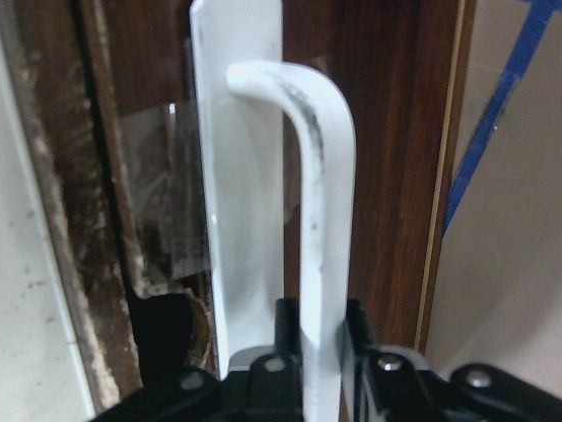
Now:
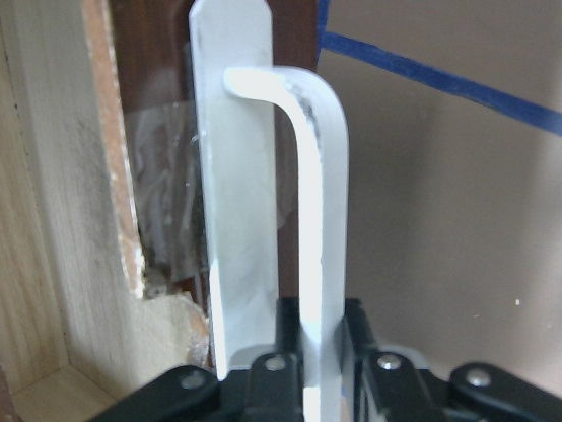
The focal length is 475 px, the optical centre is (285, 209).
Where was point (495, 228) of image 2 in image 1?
out of view
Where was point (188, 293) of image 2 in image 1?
moved
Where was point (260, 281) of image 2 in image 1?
moved
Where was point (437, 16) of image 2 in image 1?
out of view
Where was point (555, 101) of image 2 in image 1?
out of view
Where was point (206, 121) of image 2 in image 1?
moved
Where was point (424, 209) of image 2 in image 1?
out of view
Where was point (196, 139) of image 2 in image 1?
moved
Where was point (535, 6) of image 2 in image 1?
out of view
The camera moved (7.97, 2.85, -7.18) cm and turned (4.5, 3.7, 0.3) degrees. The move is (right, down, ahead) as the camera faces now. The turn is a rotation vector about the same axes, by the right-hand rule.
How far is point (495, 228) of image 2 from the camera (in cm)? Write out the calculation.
Same point in image 1: out of view, so can't triangulate
Depth ≈ 25.0 cm
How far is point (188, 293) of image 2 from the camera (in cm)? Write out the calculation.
Same point in image 1: it moved, so can't triangulate
Depth ≈ 14.8 cm
